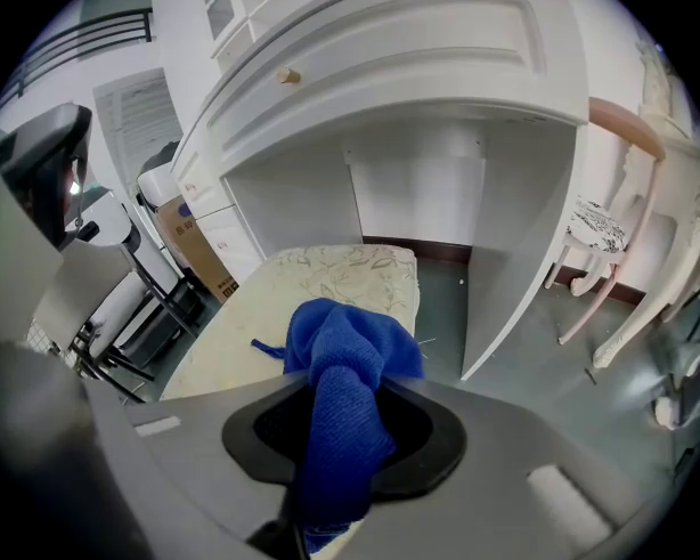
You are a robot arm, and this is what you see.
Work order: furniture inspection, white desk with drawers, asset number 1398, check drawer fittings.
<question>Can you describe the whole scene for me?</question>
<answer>A gripper is in the foreground with a blue cloth at its opening, above a pale cushioned surface with a floral pattern. Behind it stands a white desk with an open space underneath, on a grey-green floor. Chairs and a cardboard box are on the left, and more pale furniture is on the right.</answer>
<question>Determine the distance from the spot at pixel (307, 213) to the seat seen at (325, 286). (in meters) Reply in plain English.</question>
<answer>The distance is about 0.484 metres.</answer>
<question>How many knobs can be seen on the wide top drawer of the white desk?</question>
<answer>There is one knob on the wide top drawer.</answer>
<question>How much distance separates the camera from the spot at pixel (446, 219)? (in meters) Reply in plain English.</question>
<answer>0.698 metres from the camera.</answer>
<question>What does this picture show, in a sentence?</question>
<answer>It shows a wide-angle view from a gripper with a blue cloth, facing a white desk in a room with several chairs.</answer>
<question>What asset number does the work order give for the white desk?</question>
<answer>Asset number 1398</answer>
